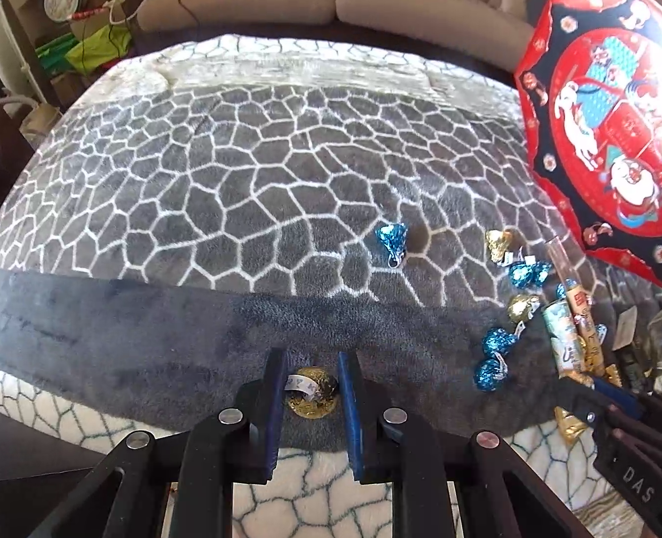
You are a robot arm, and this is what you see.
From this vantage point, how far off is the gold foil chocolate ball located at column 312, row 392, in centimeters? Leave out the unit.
10.9
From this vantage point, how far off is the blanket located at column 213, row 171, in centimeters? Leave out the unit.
22.4
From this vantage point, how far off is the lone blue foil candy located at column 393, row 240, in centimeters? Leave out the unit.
19.5
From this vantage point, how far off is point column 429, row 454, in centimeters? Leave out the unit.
6.2
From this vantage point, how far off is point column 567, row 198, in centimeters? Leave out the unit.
23.3
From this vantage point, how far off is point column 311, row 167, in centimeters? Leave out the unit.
23.2
